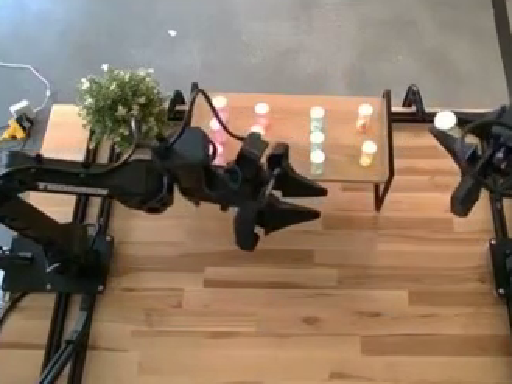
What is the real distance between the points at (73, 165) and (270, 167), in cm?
27.9
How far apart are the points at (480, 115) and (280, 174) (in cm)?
28.6
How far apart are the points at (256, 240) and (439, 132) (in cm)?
27.8
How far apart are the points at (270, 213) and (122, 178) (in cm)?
21.9
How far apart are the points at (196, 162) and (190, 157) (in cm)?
1.1
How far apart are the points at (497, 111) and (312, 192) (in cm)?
27.2
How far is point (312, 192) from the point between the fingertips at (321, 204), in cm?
3.1
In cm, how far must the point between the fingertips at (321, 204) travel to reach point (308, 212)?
3.2
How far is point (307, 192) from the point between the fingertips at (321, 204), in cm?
3.7
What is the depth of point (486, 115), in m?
0.602
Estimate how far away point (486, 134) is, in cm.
62.1
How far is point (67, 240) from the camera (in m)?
0.896
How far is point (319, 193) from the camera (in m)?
0.723
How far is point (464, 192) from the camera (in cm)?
55.9
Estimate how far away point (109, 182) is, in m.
0.699
